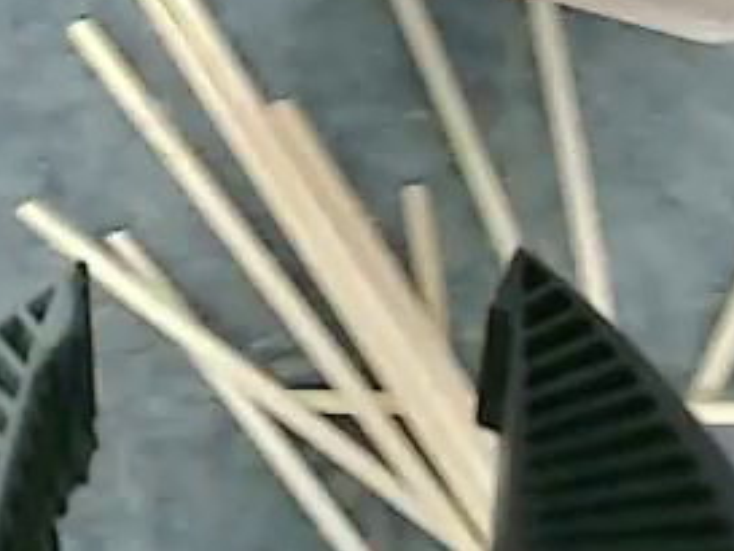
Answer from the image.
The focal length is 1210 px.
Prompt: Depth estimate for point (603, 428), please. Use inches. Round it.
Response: 4 in

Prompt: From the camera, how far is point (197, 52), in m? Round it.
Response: 0.30 m

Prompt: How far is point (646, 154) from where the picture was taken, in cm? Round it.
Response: 31 cm

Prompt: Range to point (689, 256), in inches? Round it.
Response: 12 in

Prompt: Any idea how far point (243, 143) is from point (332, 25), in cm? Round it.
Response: 4 cm

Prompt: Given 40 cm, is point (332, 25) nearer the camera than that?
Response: yes

